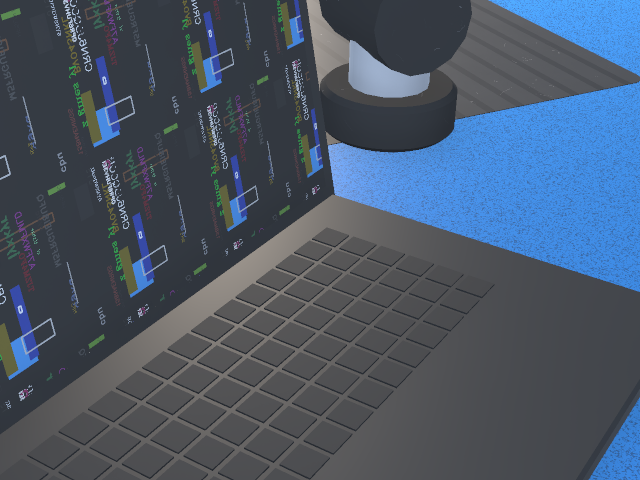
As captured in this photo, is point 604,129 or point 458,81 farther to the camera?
point 458,81

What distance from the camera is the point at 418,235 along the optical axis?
2.105 feet

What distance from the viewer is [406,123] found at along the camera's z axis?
752 millimetres

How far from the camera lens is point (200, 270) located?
58.3 centimetres

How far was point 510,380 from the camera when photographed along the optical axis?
521 mm

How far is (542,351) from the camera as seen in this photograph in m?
0.543

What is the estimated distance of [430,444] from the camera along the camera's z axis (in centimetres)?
48.0

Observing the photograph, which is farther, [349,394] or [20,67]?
[349,394]

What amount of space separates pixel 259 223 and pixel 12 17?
20.9 centimetres

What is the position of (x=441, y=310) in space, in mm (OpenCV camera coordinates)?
(65, 38, 571)

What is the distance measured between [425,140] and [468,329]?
0.238 metres

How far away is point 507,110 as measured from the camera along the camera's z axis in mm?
837

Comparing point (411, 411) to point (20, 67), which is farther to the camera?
point (411, 411)

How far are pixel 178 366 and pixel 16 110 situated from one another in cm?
14.7

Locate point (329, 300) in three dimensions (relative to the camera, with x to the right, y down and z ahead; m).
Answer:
(0.005, 0.033, 0.577)

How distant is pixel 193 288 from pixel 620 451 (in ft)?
0.775

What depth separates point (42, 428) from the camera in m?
0.485

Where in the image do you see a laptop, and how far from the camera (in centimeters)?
(259,278), 59.5 centimeters
